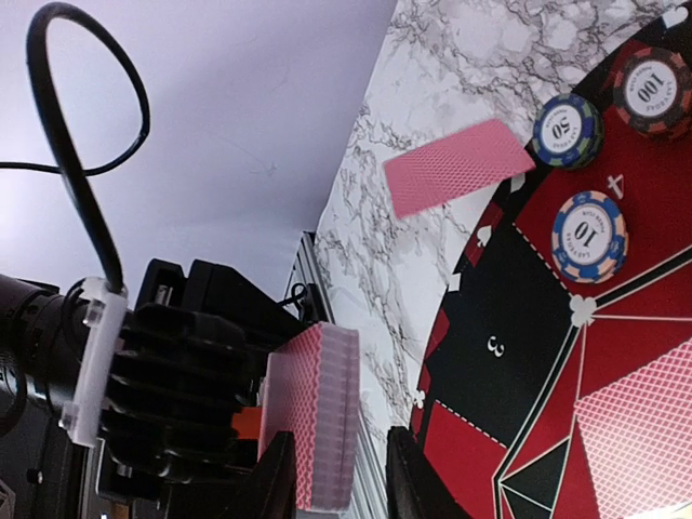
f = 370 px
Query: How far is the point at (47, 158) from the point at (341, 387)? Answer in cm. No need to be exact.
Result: 61 cm
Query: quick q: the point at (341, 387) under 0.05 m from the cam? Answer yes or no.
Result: no
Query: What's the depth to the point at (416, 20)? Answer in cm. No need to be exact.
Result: It's 34 cm away.
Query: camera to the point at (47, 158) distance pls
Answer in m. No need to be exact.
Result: It's 0.46 m away.
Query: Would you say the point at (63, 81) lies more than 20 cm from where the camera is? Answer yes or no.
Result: yes
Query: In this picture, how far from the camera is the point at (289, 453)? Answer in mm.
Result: I'd estimate 83 mm.
